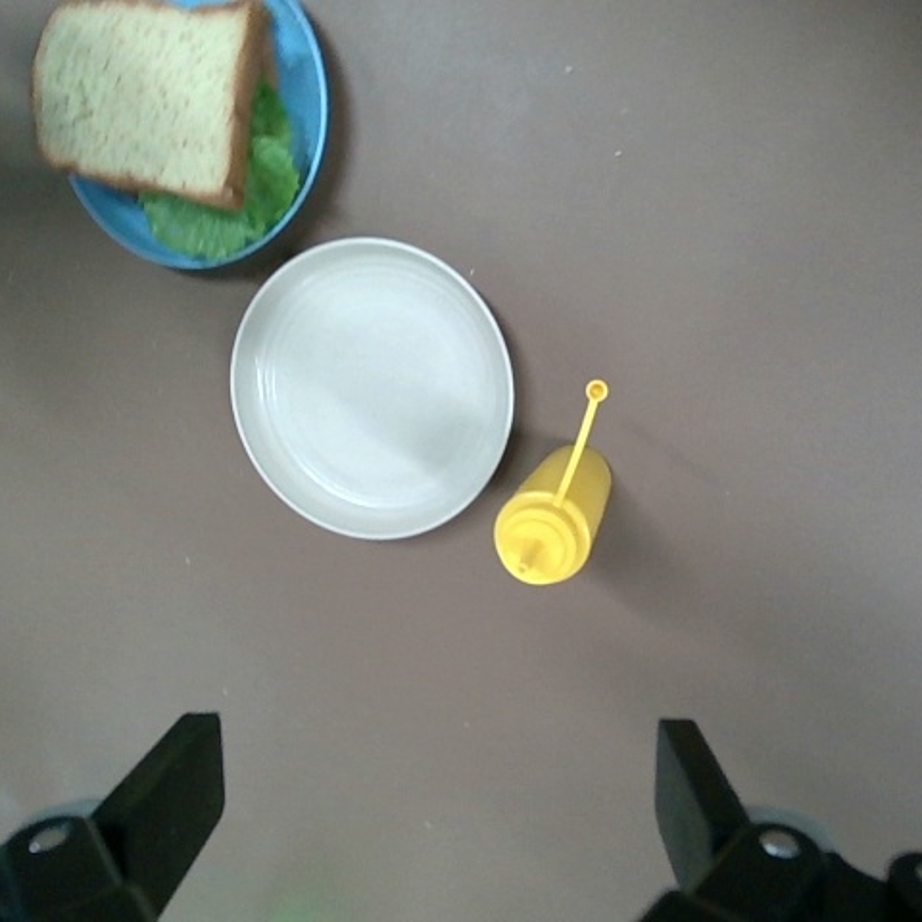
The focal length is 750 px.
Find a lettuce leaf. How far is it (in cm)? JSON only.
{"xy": [193, 229], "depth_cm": 49.0}
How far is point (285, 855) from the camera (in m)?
0.618
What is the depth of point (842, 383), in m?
0.448
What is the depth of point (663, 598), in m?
0.500
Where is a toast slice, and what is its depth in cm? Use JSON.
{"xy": [141, 81], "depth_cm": 45.2}
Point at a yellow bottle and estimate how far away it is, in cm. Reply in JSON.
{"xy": [548, 523], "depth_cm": 35.6}
